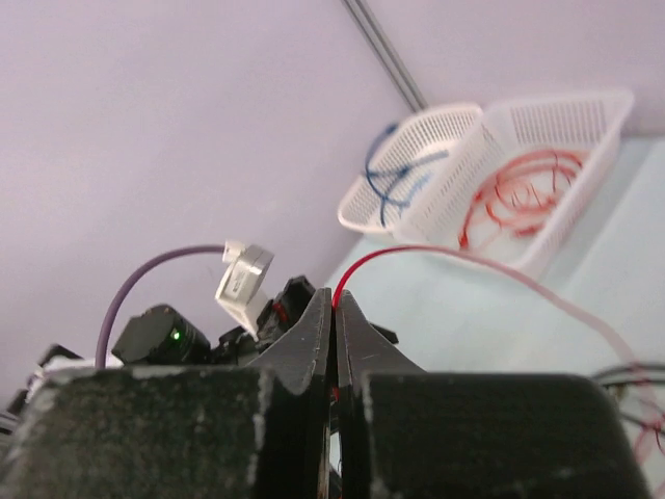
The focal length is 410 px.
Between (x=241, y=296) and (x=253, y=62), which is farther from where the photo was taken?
(x=253, y=62)

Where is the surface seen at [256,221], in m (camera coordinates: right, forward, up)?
(-0.168, 0.847, 0.063)

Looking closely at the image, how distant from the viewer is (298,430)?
0.05 metres

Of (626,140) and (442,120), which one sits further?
(442,120)

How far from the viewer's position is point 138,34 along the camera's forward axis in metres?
0.66

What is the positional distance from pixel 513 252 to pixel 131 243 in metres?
0.66

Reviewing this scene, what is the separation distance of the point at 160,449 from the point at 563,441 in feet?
0.10

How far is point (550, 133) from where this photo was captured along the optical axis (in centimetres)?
71.5

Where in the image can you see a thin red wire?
[403, 247]

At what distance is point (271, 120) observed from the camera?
0.82 m

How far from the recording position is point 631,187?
23.49 inches

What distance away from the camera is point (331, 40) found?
84.3 cm

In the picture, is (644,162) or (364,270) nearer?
(644,162)

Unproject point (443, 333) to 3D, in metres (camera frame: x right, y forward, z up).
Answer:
(0.168, 0.643, -0.129)

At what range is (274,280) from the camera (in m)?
0.90

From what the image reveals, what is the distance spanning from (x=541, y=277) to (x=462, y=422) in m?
0.64

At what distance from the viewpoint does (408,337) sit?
680mm

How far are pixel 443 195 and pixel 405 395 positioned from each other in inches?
29.15
